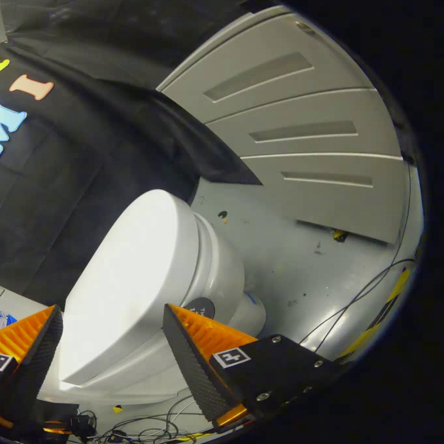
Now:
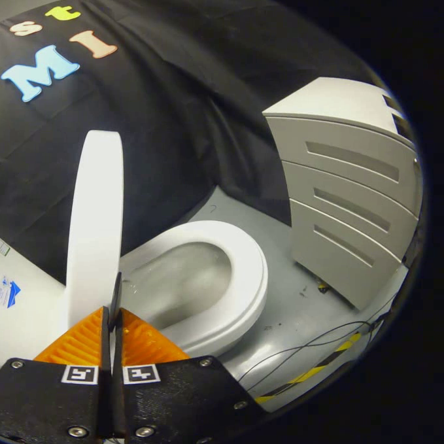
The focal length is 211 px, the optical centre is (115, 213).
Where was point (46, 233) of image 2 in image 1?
[52, 273]
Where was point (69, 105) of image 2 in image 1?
[31, 153]
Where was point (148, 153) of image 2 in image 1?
[119, 172]
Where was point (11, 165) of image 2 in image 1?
[3, 220]
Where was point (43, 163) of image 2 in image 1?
[29, 210]
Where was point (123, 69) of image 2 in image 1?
[66, 101]
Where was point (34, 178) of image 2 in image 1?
[27, 226]
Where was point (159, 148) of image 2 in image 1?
[128, 163]
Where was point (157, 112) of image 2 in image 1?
[111, 131]
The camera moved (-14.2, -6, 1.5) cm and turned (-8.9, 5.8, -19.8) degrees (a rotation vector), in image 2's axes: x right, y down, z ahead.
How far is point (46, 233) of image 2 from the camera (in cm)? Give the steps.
Same point in image 1: (52, 273)
Lens distortion: too large to triangulate
Depth by eye ~ 106.1 cm
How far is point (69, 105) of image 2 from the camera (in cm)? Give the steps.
Same point in image 1: (31, 153)
Lens distortion: too large to triangulate
Depth by eye ~ 88.0 cm
